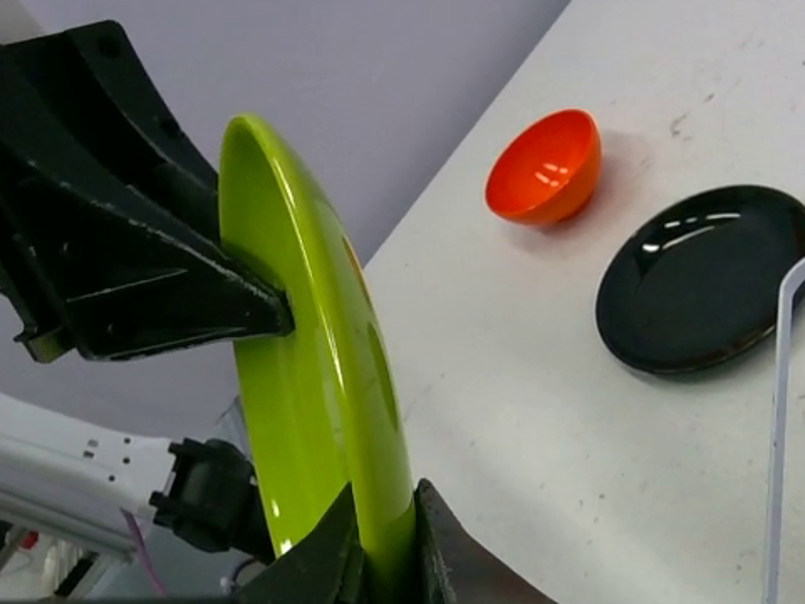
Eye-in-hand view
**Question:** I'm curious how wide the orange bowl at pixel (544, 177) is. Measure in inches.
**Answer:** Around 4.1 in, I'd say.

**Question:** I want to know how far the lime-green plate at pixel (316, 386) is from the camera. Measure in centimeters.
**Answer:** The camera is 19.4 cm from the lime-green plate at pixel (316, 386).

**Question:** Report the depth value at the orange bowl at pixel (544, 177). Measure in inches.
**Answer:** It's about 23.7 in away.

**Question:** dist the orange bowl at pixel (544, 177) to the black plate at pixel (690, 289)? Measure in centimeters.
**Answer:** Straight line: 20.6 cm.

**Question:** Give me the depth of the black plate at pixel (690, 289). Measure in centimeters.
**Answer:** Maybe 45.5 cm.

